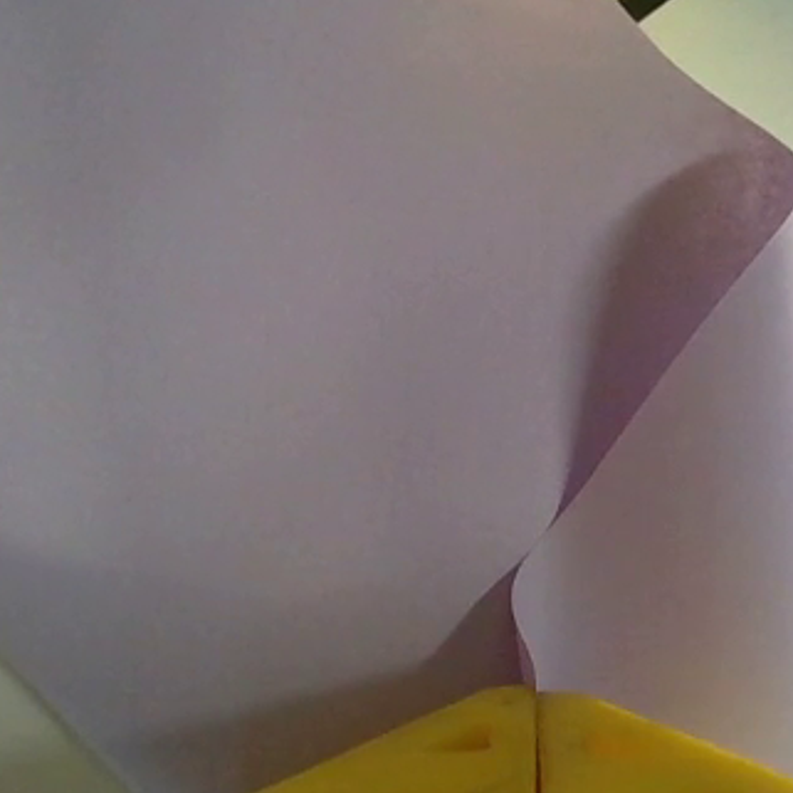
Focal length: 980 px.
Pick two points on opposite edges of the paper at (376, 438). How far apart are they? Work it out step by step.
True size ~ 9.9 cm
Edges: (87, 738), (706, 96)
Apparent size = sqrt((706 - 87)**2 + (738 - 96)**2) = 892 px
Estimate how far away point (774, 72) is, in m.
0.130
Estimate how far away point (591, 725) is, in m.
0.083
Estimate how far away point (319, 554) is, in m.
0.093
